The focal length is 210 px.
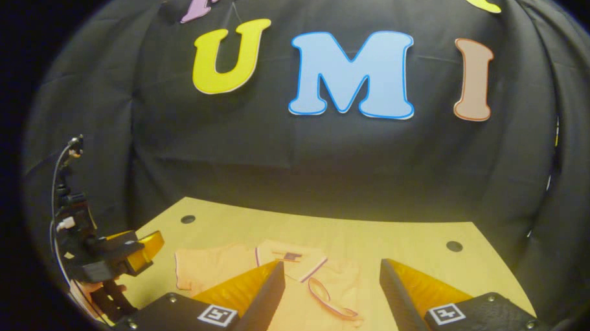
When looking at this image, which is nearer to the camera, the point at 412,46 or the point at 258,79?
the point at 412,46

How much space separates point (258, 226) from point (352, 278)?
12.52 inches

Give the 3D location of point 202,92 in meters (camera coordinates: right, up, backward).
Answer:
(-0.343, 0.297, -0.651)

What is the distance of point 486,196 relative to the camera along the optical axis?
17.63 inches

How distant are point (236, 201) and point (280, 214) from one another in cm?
18.4

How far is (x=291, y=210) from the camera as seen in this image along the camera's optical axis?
0.657 m

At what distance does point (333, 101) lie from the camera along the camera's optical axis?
21.34 inches

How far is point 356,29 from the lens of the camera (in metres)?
0.466

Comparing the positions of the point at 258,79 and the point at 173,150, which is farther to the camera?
the point at 173,150

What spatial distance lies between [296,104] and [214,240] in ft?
1.610

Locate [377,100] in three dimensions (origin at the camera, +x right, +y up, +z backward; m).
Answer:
(0.214, 0.203, -0.502)

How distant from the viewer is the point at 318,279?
377 millimetres

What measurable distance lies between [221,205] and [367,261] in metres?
0.529

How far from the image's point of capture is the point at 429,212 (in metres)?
0.532

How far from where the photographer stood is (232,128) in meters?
0.648

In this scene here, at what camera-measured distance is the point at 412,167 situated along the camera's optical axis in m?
0.516
